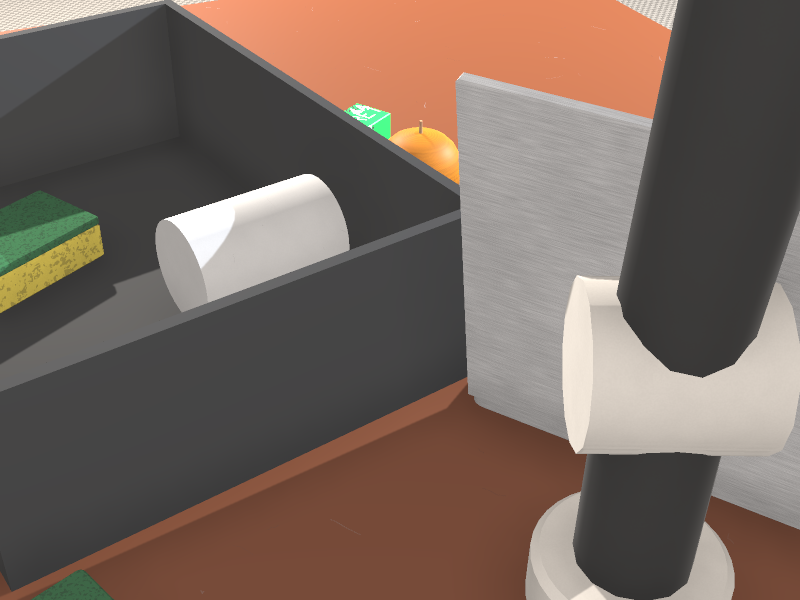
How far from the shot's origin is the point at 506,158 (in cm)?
51.4

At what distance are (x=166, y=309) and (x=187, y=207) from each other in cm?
13.4

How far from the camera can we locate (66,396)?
1.631ft

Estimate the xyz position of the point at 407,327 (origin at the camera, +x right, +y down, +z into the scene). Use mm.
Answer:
(4, 16, 620)

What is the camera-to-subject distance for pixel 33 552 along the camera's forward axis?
53.1cm

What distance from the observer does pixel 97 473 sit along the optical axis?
53.1 cm

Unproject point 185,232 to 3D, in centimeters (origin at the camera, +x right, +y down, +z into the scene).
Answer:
(-12.9, -4.1, 65.4)

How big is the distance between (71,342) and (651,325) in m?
0.42

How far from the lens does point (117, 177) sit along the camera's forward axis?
34.30 inches

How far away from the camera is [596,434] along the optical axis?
425 millimetres

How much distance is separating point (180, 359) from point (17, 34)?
0.40 meters

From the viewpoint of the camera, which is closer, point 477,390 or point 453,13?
point 477,390

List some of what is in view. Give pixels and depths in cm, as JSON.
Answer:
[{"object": "mug", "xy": [249, 239], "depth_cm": 66.6}]

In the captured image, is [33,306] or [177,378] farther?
[33,306]

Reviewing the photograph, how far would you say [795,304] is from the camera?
0.48 meters

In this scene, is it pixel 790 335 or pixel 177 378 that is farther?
pixel 177 378

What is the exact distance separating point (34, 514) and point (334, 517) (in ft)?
0.50

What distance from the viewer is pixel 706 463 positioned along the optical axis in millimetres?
451
